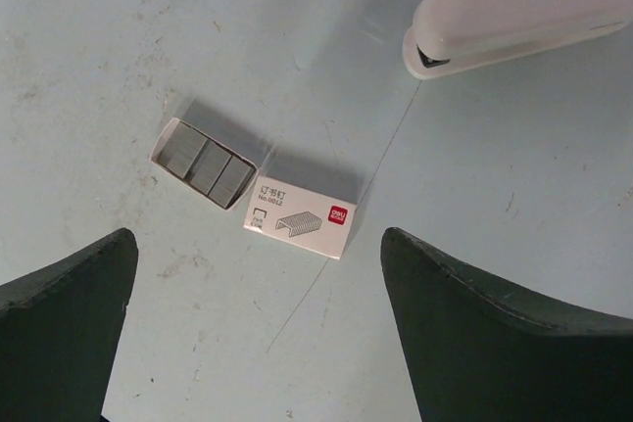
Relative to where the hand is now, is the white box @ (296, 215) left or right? Right
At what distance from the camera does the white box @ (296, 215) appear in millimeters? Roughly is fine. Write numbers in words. Two hundred twenty millimetres
